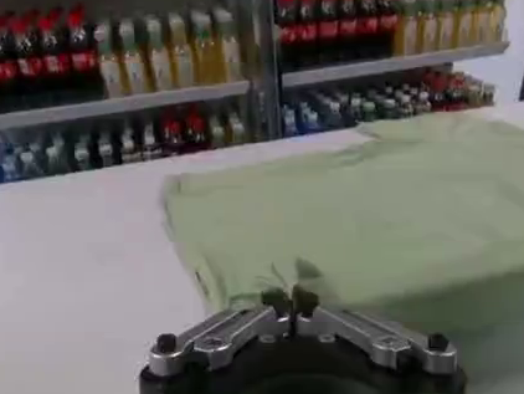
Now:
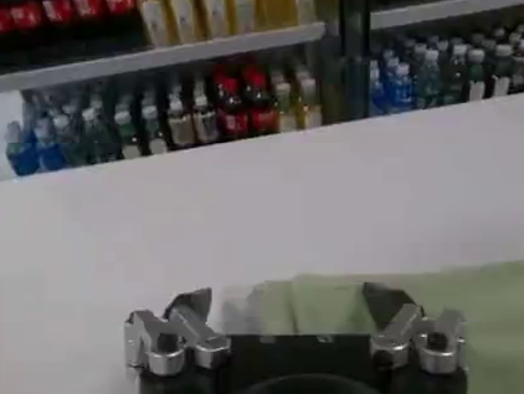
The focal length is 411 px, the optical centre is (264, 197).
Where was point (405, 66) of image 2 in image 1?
[314, 114]
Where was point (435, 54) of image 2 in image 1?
[337, 105]
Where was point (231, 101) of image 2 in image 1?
[175, 141]
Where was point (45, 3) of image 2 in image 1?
[20, 61]
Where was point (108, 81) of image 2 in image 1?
[69, 124]
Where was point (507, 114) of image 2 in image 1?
[335, 139]
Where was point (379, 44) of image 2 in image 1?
[296, 98]
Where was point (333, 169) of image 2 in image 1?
[227, 168]
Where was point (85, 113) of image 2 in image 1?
[48, 150]
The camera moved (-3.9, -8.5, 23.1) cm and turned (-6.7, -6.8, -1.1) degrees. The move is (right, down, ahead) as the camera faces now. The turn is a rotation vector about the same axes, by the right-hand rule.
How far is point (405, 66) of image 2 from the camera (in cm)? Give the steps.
In image 1: (314, 114)
Lens distortion: small
Corrected for the turn = (314, 114) rotated by (6.7, 6.8, 1.1) degrees = (369, 61)
Parallax in x = 369 − 405 = -36 px
Pixels from centre = 369 − 264 = 105 px
Depth = (focal length × move right − pixels from centre × move ahead) / parallax = (411 × (-3.9) − 105 × 23.1) / (-36) = (-1602.9 − 2425.5) / (-36) = -4028.4 / (-36) = 111.9 cm
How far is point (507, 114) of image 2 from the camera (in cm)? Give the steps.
In image 1: (335, 139)
Lens distortion: small
Corrected for the turn = (335, 139) rotated by (6.7, 6.8, 1.1) degrees = (391, 88)
Parallax in x = 391 − 507 = -116 px
Pixels from centre = 391 − 264 = 127 px
Depth = (focal length × move right − pixels from centre × move ahead) / parallax = (411 × (-3.9) − 127 × 23.1) / (-116) = (-1602.9 − 2933.7) / (-116) = -4536.6 / (-116) = 39.1 cm
